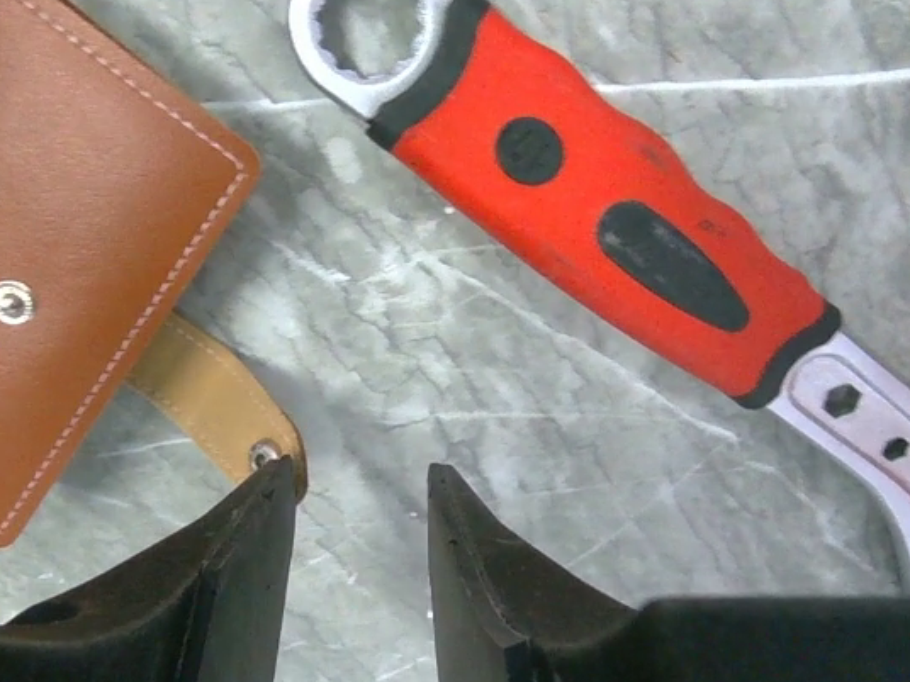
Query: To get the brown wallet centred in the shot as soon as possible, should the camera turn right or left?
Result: left
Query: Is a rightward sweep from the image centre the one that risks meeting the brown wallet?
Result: no
